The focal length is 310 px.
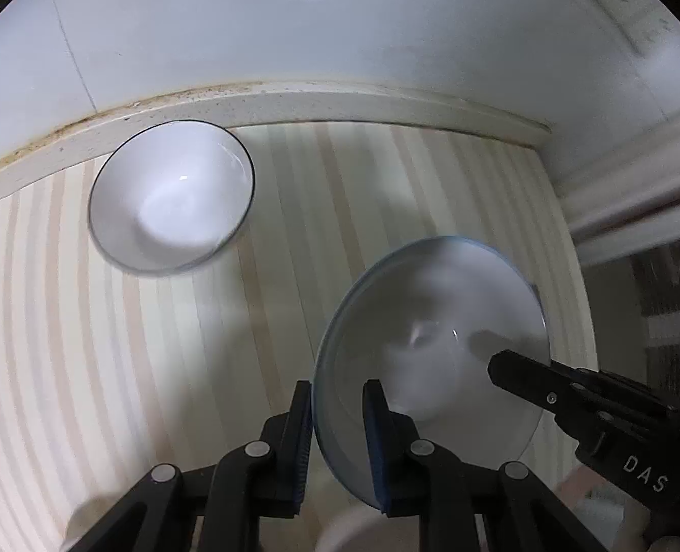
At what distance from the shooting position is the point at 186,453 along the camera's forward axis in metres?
0.175

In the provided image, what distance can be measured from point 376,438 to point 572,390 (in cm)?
8.6

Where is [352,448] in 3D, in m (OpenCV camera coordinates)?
(0.006, 0.072, 0.117)

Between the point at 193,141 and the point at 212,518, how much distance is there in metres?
0.215

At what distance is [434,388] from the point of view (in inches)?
5.99

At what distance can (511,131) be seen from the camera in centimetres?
35.6

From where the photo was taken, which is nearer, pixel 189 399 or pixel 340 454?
pixel 340 454

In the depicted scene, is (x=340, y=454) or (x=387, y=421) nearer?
(x=387, y=421)

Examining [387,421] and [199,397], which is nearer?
[387,421]

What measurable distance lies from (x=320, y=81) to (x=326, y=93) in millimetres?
14

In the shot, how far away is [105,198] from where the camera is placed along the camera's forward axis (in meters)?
0.155

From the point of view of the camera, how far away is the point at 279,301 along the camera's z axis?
0.725 feet

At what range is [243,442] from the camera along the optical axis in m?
0.189

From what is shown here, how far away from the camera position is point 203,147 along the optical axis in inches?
7.42

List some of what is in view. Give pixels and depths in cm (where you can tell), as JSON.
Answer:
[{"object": "striped tablecloth", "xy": [55, 344]}, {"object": "cream ledge", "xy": [283, 101], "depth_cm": 24.7}]

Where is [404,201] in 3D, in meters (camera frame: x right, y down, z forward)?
(0.058, -0.069, 0.275)

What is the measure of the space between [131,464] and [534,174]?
55.4cm

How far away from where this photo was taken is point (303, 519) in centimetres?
18.5
